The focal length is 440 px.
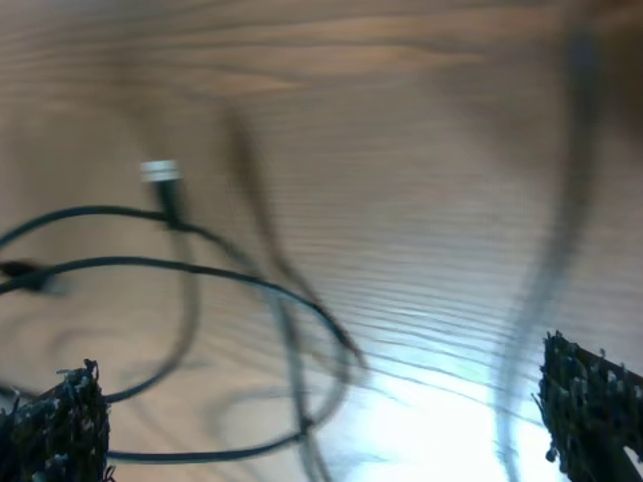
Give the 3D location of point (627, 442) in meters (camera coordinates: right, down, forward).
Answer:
(0.047, 0.031, 0.067)

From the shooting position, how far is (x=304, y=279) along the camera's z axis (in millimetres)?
262

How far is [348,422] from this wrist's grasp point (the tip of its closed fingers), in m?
0.170

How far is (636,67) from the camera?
0.178 meters

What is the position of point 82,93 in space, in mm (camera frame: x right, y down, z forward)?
(-213, -132, 376)

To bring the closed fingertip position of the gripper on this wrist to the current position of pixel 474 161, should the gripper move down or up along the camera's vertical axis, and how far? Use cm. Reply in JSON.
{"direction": "up", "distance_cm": 7.3}

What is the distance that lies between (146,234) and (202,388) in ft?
0.411

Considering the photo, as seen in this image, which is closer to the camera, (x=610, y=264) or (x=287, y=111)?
(x=610, y=264)

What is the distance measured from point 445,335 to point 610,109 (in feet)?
0.405

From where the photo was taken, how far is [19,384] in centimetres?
45.1

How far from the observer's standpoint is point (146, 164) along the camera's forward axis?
0.334 m

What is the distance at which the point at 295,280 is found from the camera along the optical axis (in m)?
0.266

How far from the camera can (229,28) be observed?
0.287m

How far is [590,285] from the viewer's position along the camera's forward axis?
188mm

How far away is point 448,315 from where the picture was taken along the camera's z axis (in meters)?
0.219

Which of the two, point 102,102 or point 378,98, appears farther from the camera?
point 102,102

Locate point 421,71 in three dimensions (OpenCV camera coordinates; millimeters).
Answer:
(51, -87, 223)

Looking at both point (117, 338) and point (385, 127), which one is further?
point (117, 338)

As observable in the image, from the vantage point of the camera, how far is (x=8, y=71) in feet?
1.457

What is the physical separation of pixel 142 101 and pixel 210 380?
0.720ft

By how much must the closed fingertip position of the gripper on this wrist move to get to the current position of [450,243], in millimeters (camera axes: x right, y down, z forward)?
(67, -33, 123)

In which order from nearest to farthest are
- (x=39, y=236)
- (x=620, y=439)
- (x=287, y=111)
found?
(x=620, y=439)
(x=287, y=111)
(x=39, y=236)

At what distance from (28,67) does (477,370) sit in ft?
1.597

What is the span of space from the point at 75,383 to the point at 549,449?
0.094 m

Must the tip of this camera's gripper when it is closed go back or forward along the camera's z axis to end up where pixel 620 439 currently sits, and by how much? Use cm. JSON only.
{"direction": "back", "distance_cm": 2.7}

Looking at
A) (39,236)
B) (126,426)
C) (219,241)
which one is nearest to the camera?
(219,241)

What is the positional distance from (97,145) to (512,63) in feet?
1.072
